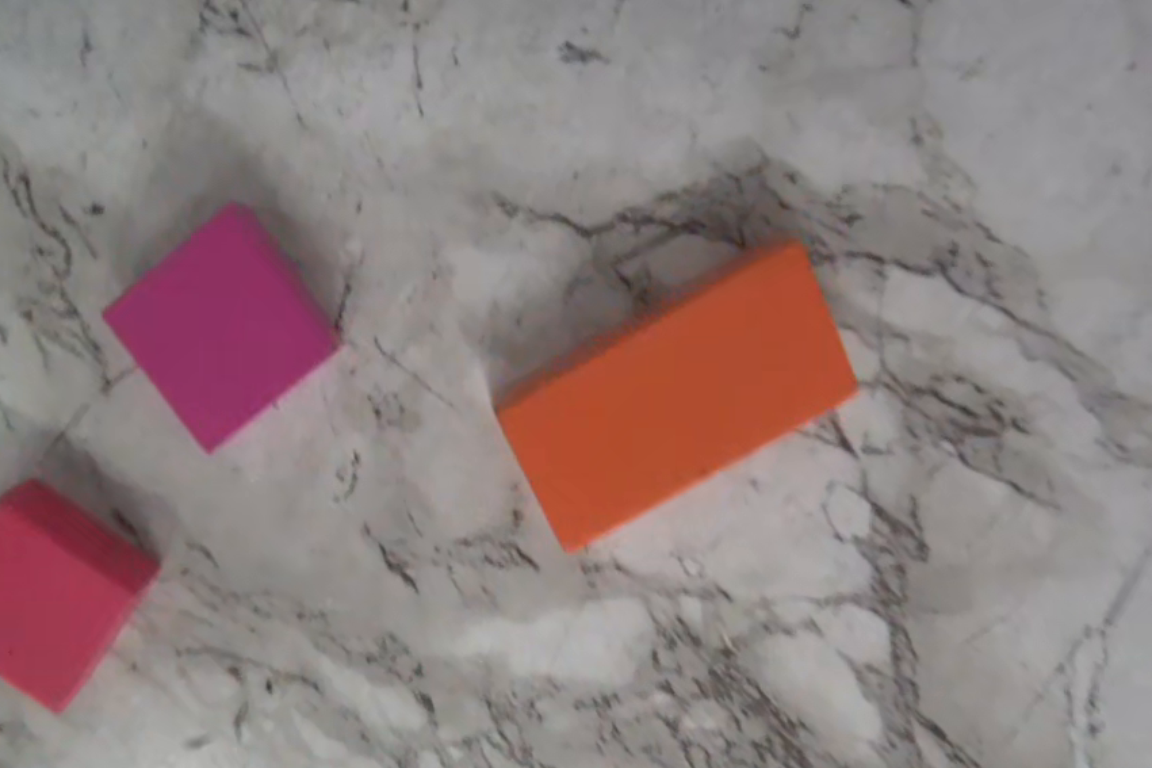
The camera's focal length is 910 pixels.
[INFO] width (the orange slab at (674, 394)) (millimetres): 30
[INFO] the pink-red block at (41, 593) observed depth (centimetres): 16.9
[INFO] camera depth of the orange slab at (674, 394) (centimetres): 16.4
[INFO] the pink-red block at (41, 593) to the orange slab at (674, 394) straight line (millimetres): 122
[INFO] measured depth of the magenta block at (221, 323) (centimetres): 15.9
